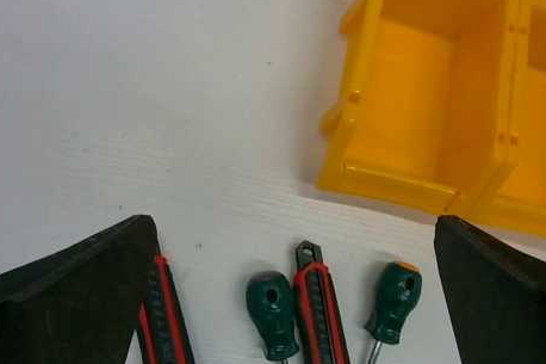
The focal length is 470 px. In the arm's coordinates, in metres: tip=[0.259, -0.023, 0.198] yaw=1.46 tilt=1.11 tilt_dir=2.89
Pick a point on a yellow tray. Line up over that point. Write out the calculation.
Yellow tray: pixel (503, 102)
Spot straight below the gripper: (232, 249)
Error right in the image ≈ 0.183 m
Error up in the image ≈ 0.102 m
Image right, in the arm's axes = (cos(yaw), sin(yaw)) = (cos(1.46), sin(1.46)) = (0.111, 0.994)
Image up, in the arm's axes = (-sin(yaw), cos(yaw)) = (-0.994, 0.111)
Move = error right · image right + error up · image up = 0.183 · (0.111, 0.994) + 0.102 · (-0.994, 0.111) = (-0.081, 0.193) m
Target = tip + move = (0.259, -0.023) + (-0.081, 0.193) = (0.178, 0.170) m
Distance to move = √((-0.081)² + 0.193²) = 0.209 m
Lined up already (within 0.02 m)? 0.209 ≥ 0.02, so no
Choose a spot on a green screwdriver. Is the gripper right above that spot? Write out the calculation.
Green screwdriver: pixel (270, 298)
Spot straight below the gripper: (232, 249)
Error right in the image ≈ 0.024 m
Error up in the image ≈ -0.034 m
Image right, in the arm's axes = (cos(yaw), sin(yaw)) = (cos(1.46), sin(1.46)) = (0.111, 0.994)
Image up, in the arm's axes = (-sin(yaw), cos(yaw)) = (-0.994, 0.111)
Move = error right · image right + error up · image up = 0.024 · (0.111, 0.994) + (-0.034) · (-0.994, 0.111) = (0.036, 0.020) m
Target = tip + move = (0.259, -0.023) + (0.036, 0.020) = (0.295, -0.003) m
Distance to move = √(0.036² + 0.020²) = 0.041 m
Lined up (within 0.02 m)? 0.041 ≥ 0.02, so no
